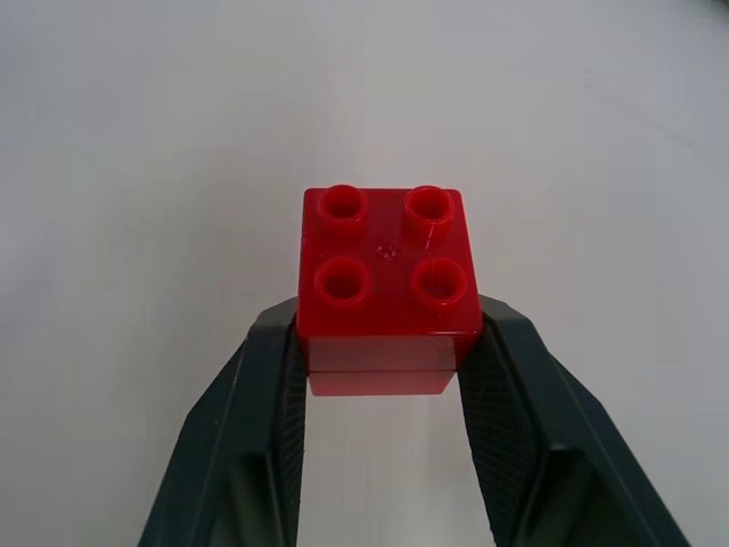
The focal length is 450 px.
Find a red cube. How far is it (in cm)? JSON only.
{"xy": [385, 285], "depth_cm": 7.8}
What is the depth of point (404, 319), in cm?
7.5
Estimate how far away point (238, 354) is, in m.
0.070
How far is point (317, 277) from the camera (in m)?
0.075
